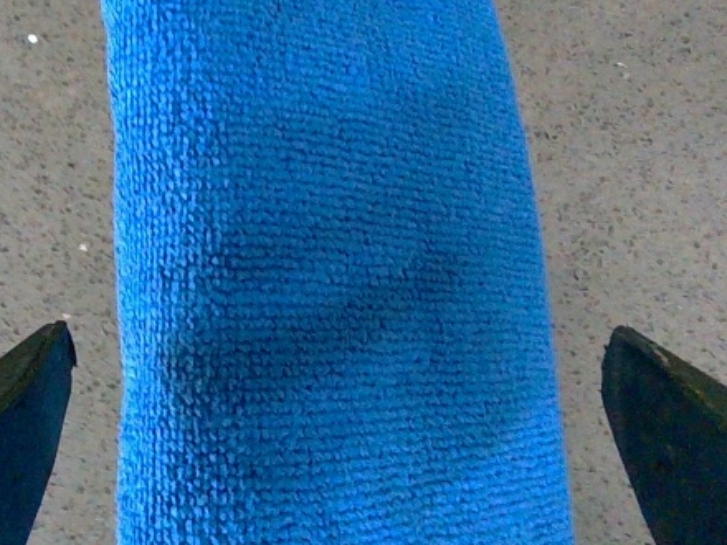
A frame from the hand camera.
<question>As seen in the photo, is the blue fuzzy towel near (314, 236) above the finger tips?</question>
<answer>yes</answer>
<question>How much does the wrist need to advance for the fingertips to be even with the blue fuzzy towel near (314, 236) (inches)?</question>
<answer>1.3 in</answer>
